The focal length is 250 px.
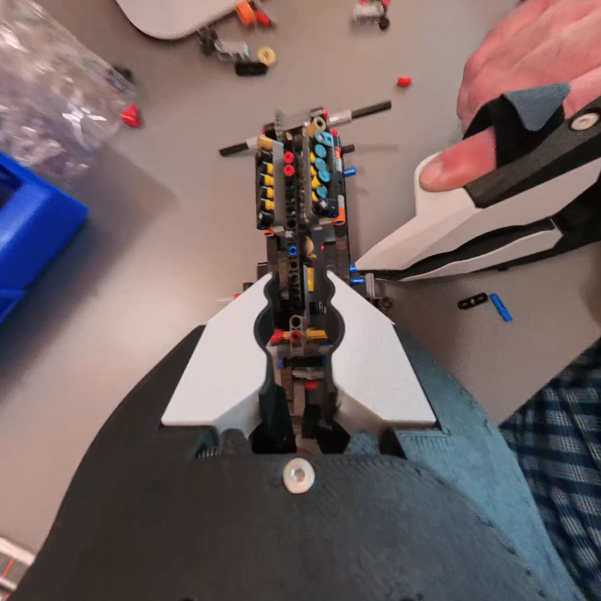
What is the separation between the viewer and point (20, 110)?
0.174 meters

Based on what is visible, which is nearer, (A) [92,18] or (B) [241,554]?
(B) [241,554]

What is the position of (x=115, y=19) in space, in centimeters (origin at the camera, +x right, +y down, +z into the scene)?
(-13.7, -20.8, 18.7)

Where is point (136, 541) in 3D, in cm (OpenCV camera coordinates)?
(-2.7, 3.9, 4.1)

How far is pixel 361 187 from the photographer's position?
19.6 cm

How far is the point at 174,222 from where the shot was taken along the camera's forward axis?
0.605ft

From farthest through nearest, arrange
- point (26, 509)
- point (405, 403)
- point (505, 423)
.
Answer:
point (505, 423), point (26, 509), point (405, 403)

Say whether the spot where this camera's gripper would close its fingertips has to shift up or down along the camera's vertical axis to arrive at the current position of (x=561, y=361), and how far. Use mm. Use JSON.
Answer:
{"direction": "down", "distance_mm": 65}

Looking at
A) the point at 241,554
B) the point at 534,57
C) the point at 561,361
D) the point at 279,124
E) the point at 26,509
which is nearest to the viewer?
the point at 241,554

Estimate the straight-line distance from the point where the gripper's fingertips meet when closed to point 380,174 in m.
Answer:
0.114

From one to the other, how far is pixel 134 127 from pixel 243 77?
9.0cm

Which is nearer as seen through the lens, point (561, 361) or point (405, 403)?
point (405, 403)

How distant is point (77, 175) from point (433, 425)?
255 millimetres

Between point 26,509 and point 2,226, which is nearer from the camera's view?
point 2,226

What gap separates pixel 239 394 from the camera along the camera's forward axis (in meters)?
0.069

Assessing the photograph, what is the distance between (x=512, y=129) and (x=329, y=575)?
0.150 m

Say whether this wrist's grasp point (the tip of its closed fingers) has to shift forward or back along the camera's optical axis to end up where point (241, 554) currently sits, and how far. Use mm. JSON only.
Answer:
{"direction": "back", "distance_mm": 112}

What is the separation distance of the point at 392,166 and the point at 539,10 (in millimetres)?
96

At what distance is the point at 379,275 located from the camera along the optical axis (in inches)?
6.04

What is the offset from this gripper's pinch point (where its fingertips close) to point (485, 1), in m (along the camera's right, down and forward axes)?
(0.154, -0.233, 0.058)

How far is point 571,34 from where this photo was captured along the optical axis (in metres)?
0.099

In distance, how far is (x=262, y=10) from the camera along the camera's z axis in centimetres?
19.1

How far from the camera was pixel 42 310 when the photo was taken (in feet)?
0.573

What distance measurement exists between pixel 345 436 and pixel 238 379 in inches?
5.40

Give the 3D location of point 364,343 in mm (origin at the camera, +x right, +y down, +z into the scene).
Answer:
(22, 15, 85)

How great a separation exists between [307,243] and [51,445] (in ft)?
0.719

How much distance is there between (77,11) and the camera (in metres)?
0.185
